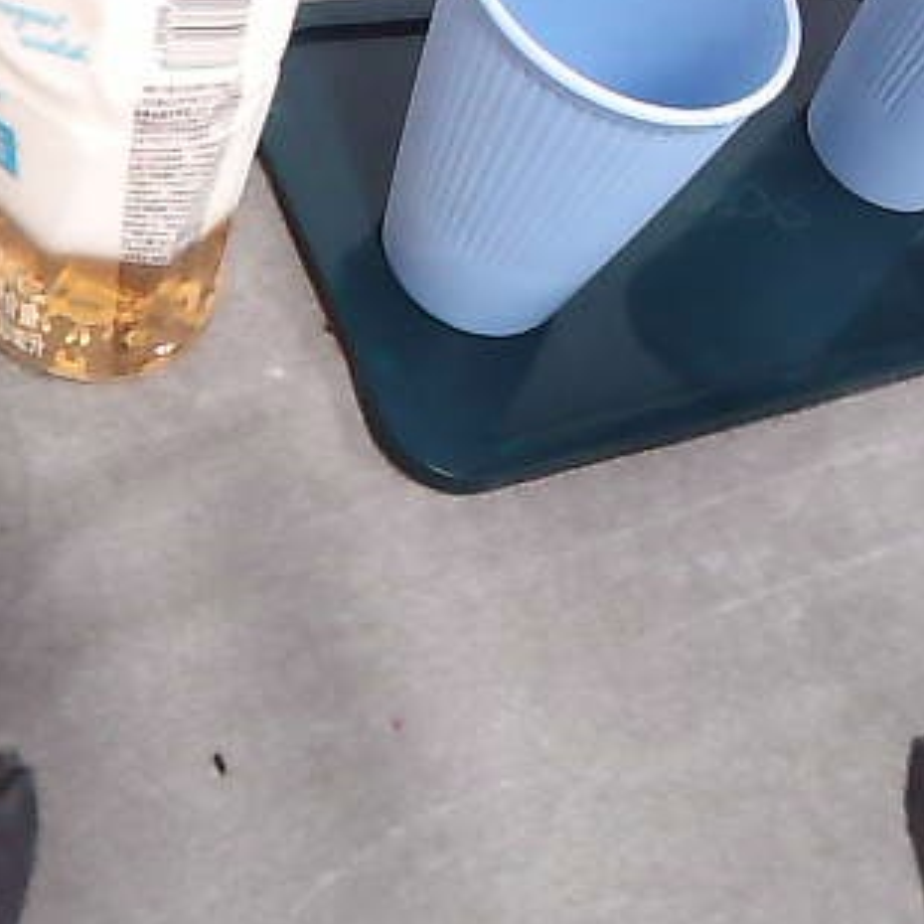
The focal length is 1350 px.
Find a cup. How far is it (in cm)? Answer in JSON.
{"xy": [615, 16], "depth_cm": 35.2}
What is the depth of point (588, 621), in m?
0.37
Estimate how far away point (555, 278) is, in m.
0.36
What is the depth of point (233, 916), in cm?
30.7
